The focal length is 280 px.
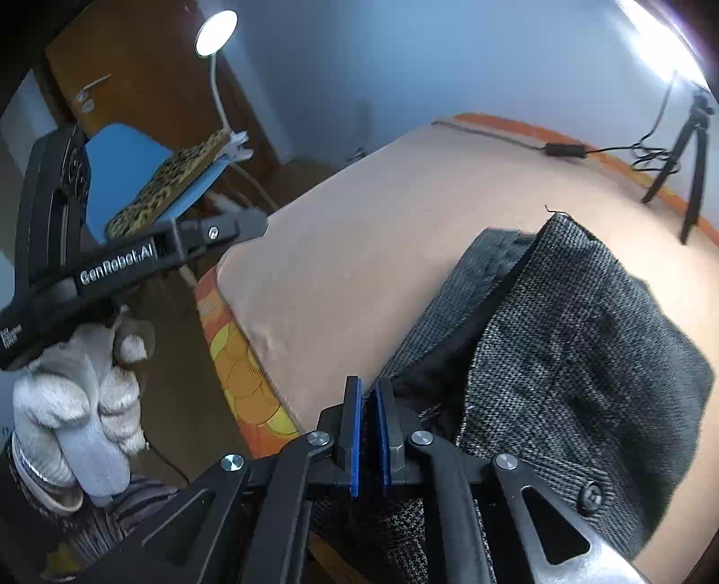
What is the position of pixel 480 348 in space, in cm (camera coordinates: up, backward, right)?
(-2.0, -13.8, 6.2)

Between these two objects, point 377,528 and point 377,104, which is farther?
point 377,104

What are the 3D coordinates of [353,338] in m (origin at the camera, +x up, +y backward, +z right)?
(-0.019, -0.201, -0.008)

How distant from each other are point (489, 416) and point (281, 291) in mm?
205

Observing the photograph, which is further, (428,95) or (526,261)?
(428,95)

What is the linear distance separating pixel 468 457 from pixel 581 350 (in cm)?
9.1

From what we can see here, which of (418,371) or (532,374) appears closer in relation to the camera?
(532,374)

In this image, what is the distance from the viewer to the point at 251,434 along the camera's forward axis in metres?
0.181

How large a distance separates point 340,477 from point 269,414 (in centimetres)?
14.1

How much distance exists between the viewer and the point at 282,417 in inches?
7.15

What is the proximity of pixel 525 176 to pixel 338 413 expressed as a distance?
0.338 meters

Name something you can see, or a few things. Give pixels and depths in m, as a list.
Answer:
- tan blanket-covered bed (382,216): 0.281 m
- leopard cushion (171,180): 0.480 m
- grey tweed pants (562,342): 0.115 m

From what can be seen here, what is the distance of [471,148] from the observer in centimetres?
33.8

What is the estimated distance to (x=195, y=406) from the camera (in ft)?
2.574

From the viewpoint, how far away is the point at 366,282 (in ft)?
0.755

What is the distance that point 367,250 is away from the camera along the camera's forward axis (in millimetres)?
254

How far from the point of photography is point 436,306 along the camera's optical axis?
0.584 ft

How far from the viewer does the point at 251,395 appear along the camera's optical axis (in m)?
0.202
